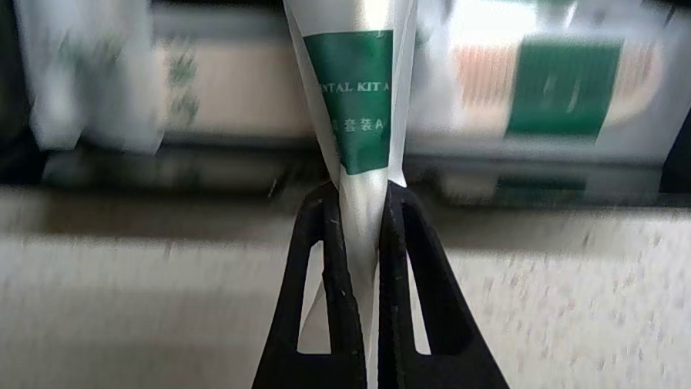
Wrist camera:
Say the depth of the spot at (x=315, y=387). Use centimeters. Don't use digits. -> eight centimetres
Which has the larger depth value, the spot at (x=334, y=144) or the spot at (x=291, y=82)? -> the spot at (x=291, y=82)
From where the camera is, is the spot at (x=610, y=29) the more distant one compared to the spot at (x=682, y=293)? -> no
Find the distance between the spot at (x=671, y=356) and the camera. Use centimeters. Don't use digits. -> twenty-two centimetres
How far does the spot at (x=176, y=189) lie from the point of view of this shot? Use centimeters. Don't use digits. -> thirteen centimetres
Taking depth into account, what's the distance between the spot at (x=671, y=356) and the spot at (x=682, y=293)? Use centimeters. Don't use digits. -> three centimetres
